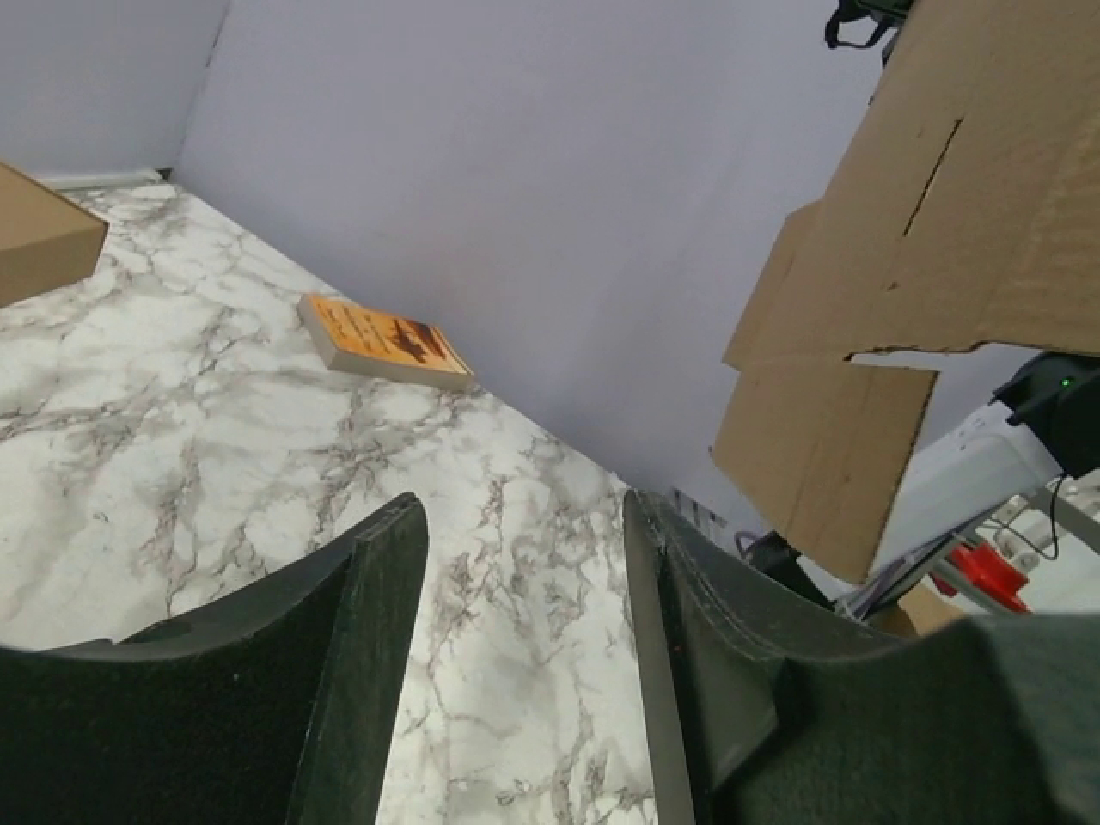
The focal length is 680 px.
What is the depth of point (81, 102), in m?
0.635
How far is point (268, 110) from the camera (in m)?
0.782
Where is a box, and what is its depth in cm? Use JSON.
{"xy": [52, 241], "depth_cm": 49.0}
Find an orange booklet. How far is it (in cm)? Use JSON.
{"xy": [368, 342], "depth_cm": 70.4}
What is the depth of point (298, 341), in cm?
66.9
